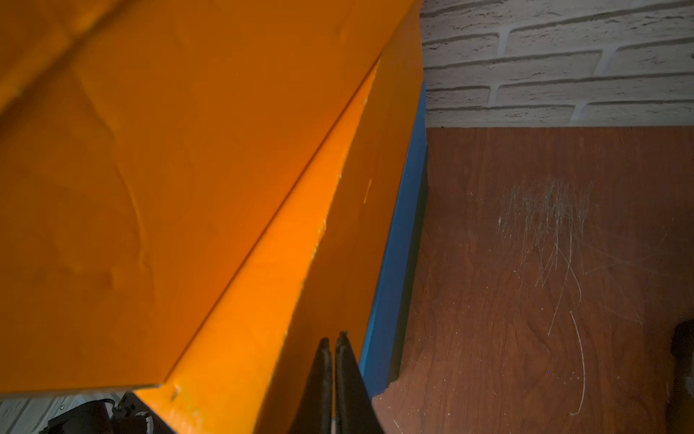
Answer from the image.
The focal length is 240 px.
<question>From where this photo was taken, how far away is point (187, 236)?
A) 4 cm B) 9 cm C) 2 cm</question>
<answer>B) 9 cm</answer>
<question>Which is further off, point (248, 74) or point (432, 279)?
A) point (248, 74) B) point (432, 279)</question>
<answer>B) point (432, 279)</answer>
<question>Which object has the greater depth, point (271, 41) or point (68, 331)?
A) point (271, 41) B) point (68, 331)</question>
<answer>A) point (271, 41)</answer>
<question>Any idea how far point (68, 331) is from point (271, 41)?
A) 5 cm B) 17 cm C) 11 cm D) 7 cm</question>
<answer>C) 11 cm</answer>
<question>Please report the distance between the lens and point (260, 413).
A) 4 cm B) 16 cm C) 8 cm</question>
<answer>C) 8 cm</answer>
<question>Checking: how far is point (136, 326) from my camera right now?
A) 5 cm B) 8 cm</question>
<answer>B) 8 cm</answer>
